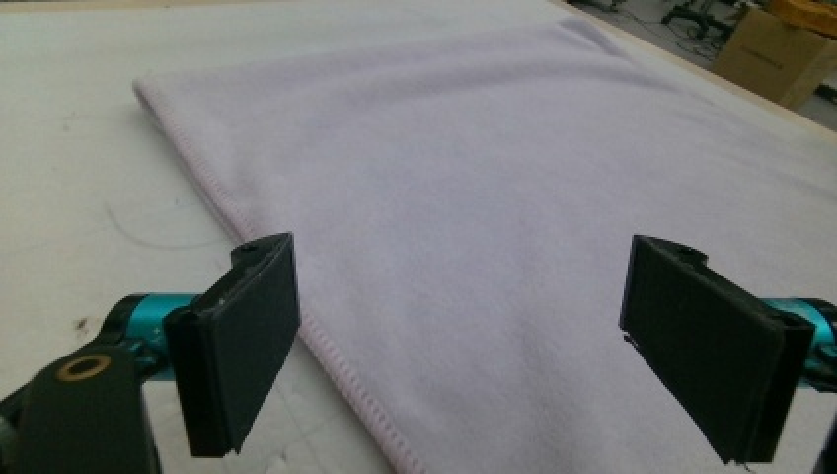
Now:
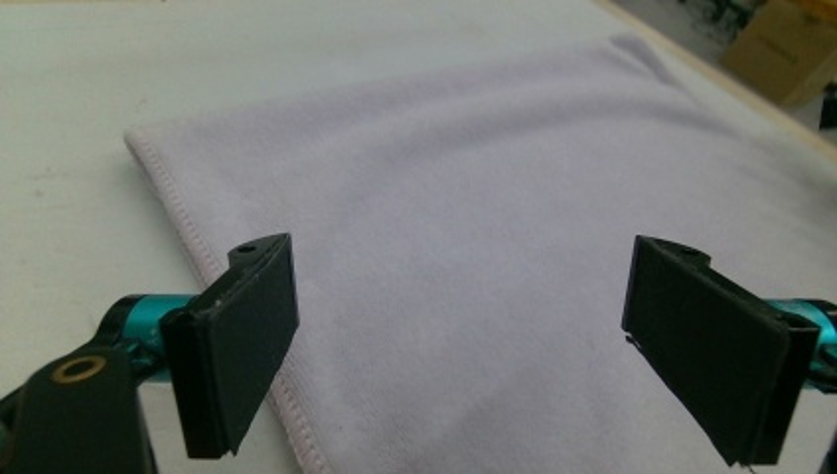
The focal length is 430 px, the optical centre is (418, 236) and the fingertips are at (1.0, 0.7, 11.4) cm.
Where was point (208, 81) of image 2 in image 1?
[201, 55]
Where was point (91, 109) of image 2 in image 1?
[106, 75]
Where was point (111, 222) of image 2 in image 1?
[124, 145]
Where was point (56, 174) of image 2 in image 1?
[79, 116]
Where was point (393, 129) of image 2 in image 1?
[356, 82]
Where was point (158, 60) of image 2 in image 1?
[161, 44]
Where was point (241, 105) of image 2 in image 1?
[228, 68]
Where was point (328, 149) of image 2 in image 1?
[300, 95]
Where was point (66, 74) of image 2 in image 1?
[85, 55]
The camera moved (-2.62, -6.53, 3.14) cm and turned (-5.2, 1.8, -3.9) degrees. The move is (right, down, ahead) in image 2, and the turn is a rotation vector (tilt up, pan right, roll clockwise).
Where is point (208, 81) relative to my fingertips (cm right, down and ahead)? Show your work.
Same point in image 1: (201, 55)
Lens distortion: small
With the camera's turn undone = (201, 55) rotated by (5.2, -1.8, 3.9) degrees = (188, -12)
Shift in y = -12 - 81 = -93 px
Pixels from centre = -12 - 236 = -248 px
Depth = (focal length * move down - pixels from centre * move ahead) / shift = (430 * (-6.53) - (-248) * 3.14) / (-93) = (-2807.9 - (-778.72)) / (-93) = -2029.18 / (-93) = 21.8 cm
Right of the camera ~ -10.8 cm
Down from the camera ~ -7.9 cm
From the fingertips = (right, down, depth) - fingertips = (-10.8, -7.9, 21.8) - (1.0, 0.7, 11.4) = (-11.8, -8.6, 10.4) cm
Between the fingers? no
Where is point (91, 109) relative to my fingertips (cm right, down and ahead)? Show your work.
Same point in image 1: (106, 75)
Lens distortion: small
With the camera's turn undone = (106, 75) rotated by (5.2, -1.8, 3.9) degrees = (85, 1)
Shift in y = 1 - 109 = -108 px
Pixels from centre = 1 - 236 = -235 px
Depth = (focal length * move down - pixels from centre * move ahead) / shift = (430 * (-6.53) - (-235) * 3.14) / (-108) = (-2807.9 - (-737.9)) / (-108) = -2070 / (-108) = 19.2 cm
Right of the camera ~ -14.8 cm
Down from the camera ~ -5.8 cm
From the fingertips = (right, down, depth) - fingertips = (-14.8, -5.8, 19.2) - (1.0, 0.7, 11.4) = (-15.8, -6.5, 7.8) cm
Between the fingers? no
